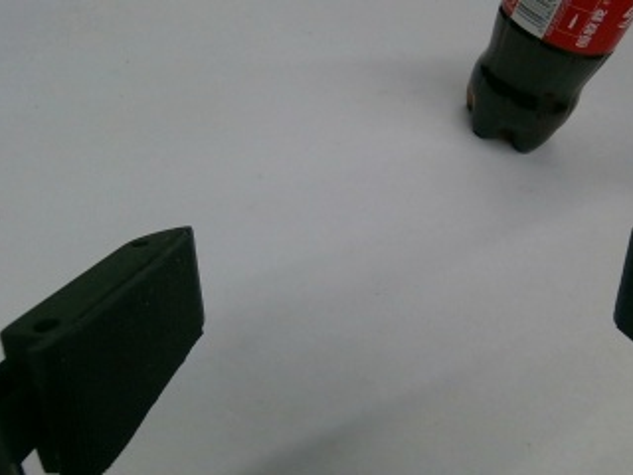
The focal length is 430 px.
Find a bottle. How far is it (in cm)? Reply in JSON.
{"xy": [556, 36], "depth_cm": 19.3}
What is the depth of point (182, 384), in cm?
13.5
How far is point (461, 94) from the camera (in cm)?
27.4
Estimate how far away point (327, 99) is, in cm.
24.0
